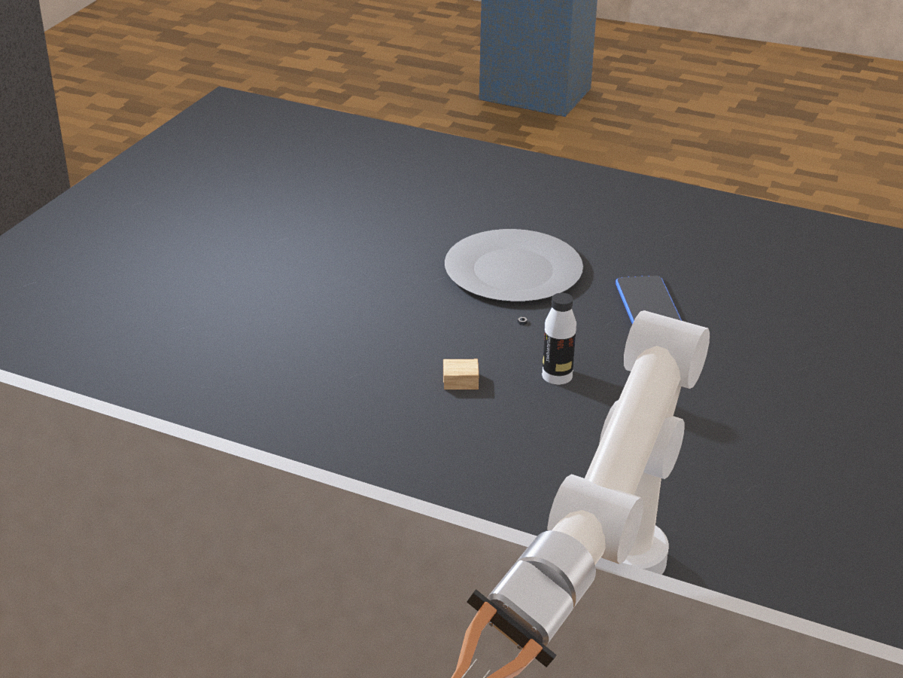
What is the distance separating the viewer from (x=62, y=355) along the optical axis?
6.664ft

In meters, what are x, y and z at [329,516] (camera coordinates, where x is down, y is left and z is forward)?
(0.203, 0.139, 1.553)

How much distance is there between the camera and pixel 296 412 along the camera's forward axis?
1.923 metres

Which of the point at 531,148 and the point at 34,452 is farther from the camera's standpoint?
the point at 531,148

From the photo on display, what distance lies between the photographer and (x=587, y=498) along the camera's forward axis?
1.387m

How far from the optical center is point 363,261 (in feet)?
7.436

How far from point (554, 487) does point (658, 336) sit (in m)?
0.343

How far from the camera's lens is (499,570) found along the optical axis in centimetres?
148.2

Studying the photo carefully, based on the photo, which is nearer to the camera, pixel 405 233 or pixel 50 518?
pixel 50 518

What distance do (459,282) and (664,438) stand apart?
28.71 inches

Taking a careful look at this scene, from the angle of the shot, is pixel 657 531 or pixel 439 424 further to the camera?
pixel 439 424

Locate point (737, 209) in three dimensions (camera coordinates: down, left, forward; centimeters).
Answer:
(-23.1, -51.3, 242.5)

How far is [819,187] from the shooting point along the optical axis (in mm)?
4405

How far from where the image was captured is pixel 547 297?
215.3 centimetres

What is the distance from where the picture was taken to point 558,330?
6.335ft

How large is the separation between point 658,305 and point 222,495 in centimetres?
83.8

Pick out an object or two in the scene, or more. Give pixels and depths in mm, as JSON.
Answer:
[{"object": "plate", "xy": [513, 264], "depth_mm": 2253}, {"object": "phone", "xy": [646, 296], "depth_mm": 2169}]

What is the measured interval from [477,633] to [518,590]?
61 mm
